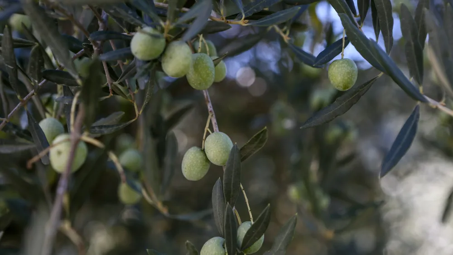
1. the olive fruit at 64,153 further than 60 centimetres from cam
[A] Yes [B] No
[B]
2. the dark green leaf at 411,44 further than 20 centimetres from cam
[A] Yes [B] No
[A]
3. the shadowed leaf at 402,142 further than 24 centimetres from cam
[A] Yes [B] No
[A]
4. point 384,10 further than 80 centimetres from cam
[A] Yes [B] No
[B]
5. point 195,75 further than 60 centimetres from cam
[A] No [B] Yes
[A]
